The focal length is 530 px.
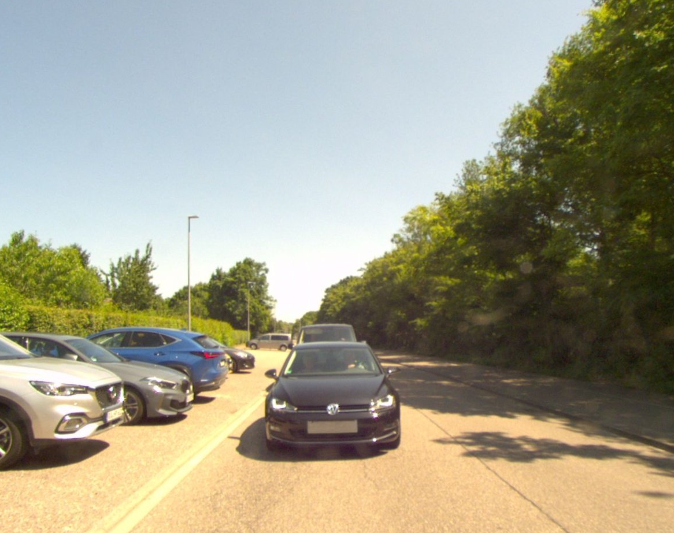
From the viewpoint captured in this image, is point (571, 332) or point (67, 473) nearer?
point (67, 473)

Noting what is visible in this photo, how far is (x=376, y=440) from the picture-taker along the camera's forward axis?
19.6 ft

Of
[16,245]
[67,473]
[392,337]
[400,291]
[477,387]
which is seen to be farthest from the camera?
[392,337]

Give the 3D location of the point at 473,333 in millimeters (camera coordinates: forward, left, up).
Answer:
(32630, -8597, -4326)

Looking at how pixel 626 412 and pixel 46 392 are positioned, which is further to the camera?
pixel 626 412

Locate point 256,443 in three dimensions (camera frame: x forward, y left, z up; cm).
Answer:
(791, 125, -277)

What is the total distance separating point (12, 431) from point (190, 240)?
27.7 meters

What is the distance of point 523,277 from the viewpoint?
25.1 m

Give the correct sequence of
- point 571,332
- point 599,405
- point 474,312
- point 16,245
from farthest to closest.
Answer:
point 474,312, point 571,332, point 16,245, point 599,405

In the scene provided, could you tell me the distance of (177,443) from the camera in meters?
7.64

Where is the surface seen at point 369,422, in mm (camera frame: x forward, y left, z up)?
(6075, -391, -1882)

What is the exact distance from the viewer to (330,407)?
600 centimetres

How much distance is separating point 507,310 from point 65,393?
861 inches

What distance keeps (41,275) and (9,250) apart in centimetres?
146

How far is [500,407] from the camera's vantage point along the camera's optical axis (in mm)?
12381

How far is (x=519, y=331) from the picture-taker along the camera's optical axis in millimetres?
27961

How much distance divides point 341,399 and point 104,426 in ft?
9.17

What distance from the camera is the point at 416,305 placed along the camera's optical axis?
4621 cm

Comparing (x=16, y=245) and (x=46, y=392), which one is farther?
(x=16, y=245)

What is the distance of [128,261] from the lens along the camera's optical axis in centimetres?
3264

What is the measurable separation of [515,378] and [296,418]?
1575cm

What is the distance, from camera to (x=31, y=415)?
17.6 feet

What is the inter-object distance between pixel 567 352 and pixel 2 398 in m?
22.1
